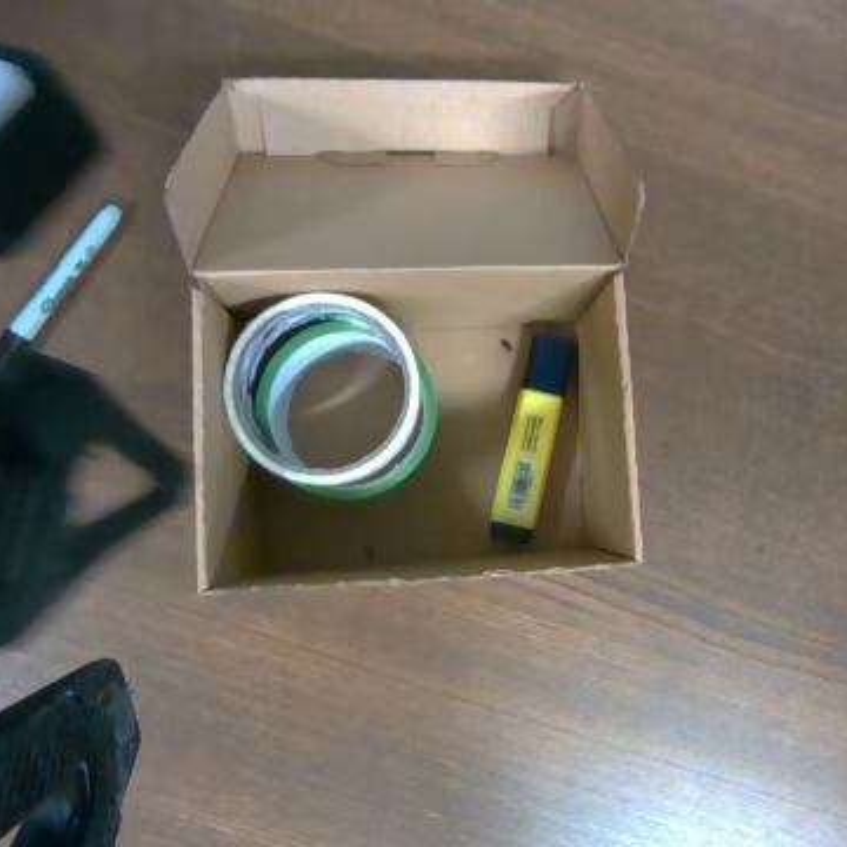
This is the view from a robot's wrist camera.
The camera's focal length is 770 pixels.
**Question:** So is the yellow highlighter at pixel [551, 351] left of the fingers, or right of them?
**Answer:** The yellow highlighter at pixel [551, 351]? right.

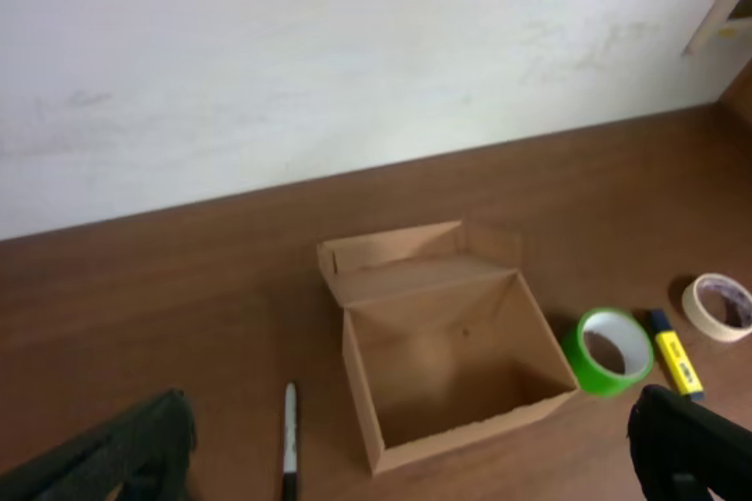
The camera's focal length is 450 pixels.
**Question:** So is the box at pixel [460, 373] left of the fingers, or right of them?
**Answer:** The box at pixel [460, 373]? right.

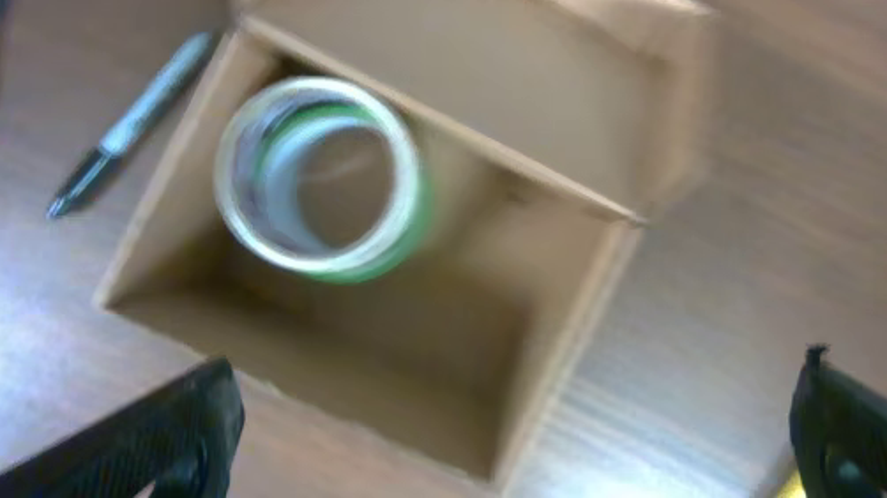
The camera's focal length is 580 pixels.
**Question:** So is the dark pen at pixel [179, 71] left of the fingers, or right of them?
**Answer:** The dark pen at pixel [179, 71]? left.

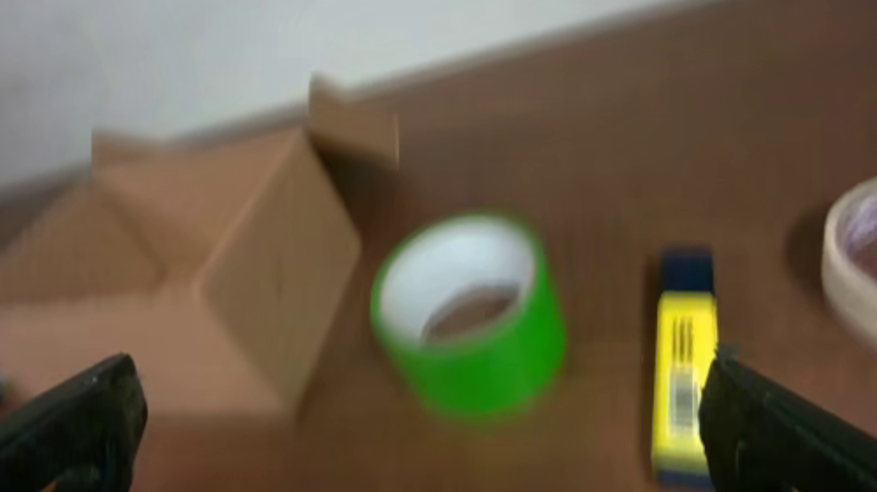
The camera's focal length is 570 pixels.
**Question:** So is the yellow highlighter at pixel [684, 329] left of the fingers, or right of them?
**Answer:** The yellow highlighter at pixel [684, 329]? right.

